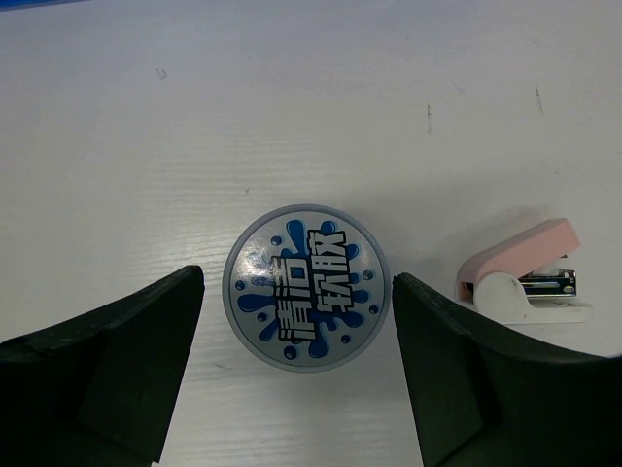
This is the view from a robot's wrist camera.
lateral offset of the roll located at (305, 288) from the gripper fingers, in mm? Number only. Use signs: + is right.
4
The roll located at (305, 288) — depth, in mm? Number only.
143
